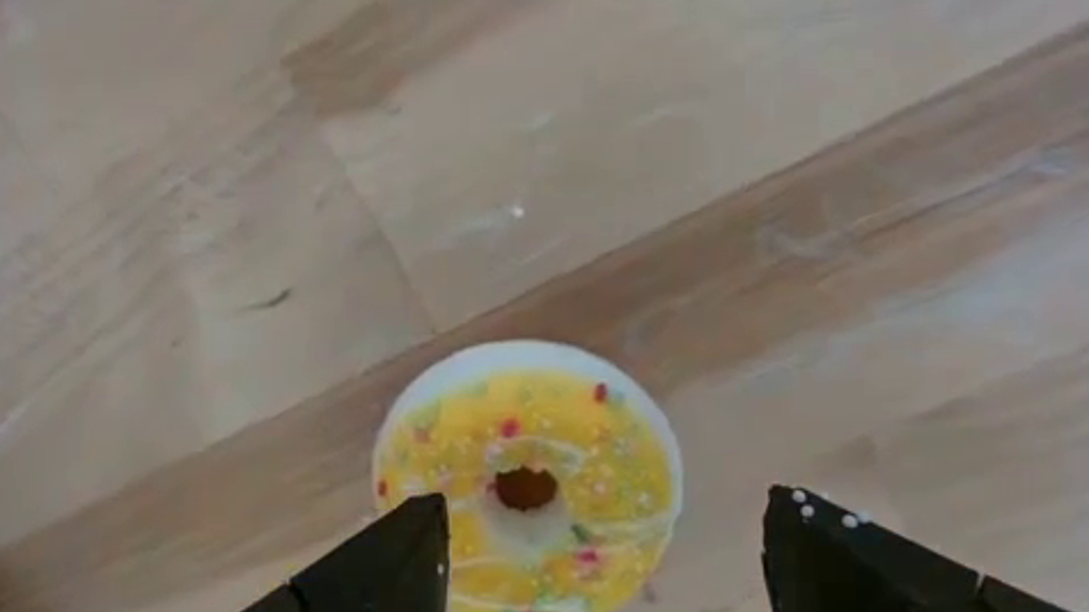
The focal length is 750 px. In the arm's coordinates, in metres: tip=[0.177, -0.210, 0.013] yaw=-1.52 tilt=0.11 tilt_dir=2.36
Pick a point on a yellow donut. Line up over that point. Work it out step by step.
Yellow donut: at (526, 487)
Going straight down, the gripper lands at: (599, 485)
Offset right in the image ≈ -0.012 m
Offset up in the image ≈ -0.002 m
Image right, in the arm's axes = (cos(yaw), sin(yaw)) = (cos(-1.52), sin(-1.52)) = (0.051, -0.999)
Image up, in the arm's axes = (-sin(yaw), cos(yaw)) = (0.999, 0.051)
Move = offset right × image right + offset up × image up = -0.012 × (0.051, -0.999) + (-0.002) × (0.999, 0.051) = (-0.003, 0.012) m
Target = tip + move = (0.177, -0.210) + (-0.003, 0.012) = (0.174, -0.198) m
Distance to move = √((-0.003)² + 0.012²) = 0.012 m
Lined up before moving (within 0.02 m)? 0.012 < 0.02, so yes
